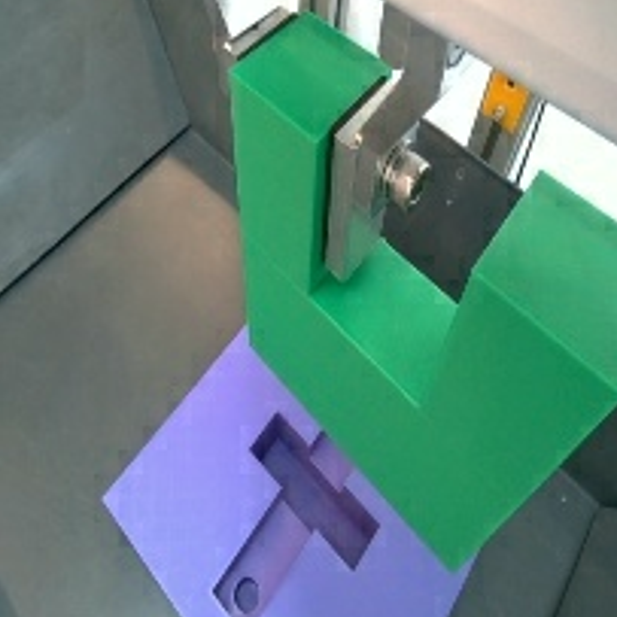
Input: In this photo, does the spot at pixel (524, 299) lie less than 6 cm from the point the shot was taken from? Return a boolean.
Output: False
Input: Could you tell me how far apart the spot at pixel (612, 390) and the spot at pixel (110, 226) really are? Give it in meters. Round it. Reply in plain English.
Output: A string stretched from the spot at pixel (612, 390) to the spot at pixel (110, 226) would measure 0.52 m.
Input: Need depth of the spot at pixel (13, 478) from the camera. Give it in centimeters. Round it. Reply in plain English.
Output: The camera sees the spot at pixel (13, 478) at a depth of 40 cm.
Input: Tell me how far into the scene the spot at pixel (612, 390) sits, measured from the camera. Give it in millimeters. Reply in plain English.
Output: Measured from the camera, the spot at pixel (612, 390) is 88 mm away.
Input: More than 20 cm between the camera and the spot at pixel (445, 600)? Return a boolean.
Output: True
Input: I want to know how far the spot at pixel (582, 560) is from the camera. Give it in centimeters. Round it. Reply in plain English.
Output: The spot at pixel (582, 560) sits 40 cm from the camera.
